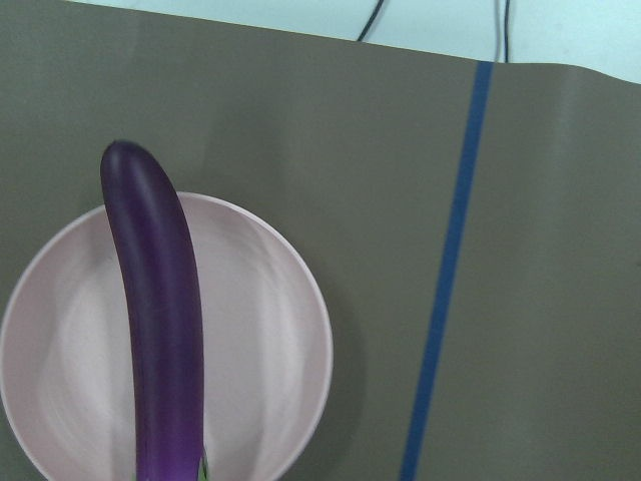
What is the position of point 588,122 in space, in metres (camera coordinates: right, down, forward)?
(0.173, -0.078, 0.300)

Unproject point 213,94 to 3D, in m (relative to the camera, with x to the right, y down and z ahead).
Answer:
(-0.071, -0.098, 0.309)

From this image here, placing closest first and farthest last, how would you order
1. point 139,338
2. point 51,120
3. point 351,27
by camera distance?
point 139,338, point 51,120, point 351,27

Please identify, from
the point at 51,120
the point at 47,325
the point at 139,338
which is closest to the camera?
the point at 139,338

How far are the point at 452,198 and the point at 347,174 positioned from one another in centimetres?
7.0

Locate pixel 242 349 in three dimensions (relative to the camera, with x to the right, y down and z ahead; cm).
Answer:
(-5.0, 6.8, 29.7)

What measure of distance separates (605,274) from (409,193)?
0.135 metres

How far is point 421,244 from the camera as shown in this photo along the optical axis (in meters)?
0.301

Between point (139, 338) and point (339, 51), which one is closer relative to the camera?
point (139, 338)

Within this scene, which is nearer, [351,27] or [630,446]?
[630,446]

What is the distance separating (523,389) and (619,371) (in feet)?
0.204

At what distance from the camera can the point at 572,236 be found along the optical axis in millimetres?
299

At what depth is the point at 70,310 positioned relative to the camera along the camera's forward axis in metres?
0.297

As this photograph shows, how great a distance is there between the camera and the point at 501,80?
303mm

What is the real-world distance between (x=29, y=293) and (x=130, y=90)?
145mm

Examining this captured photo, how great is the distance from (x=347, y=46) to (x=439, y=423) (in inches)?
9.94

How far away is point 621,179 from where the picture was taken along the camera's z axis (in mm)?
299

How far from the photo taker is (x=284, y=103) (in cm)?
30.8

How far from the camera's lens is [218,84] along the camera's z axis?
0.310 m

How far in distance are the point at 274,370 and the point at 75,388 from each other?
0.422 feet

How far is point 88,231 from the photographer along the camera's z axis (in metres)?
0.284

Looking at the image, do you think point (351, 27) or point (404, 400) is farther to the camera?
point (351, 27)

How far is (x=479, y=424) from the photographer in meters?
0.297
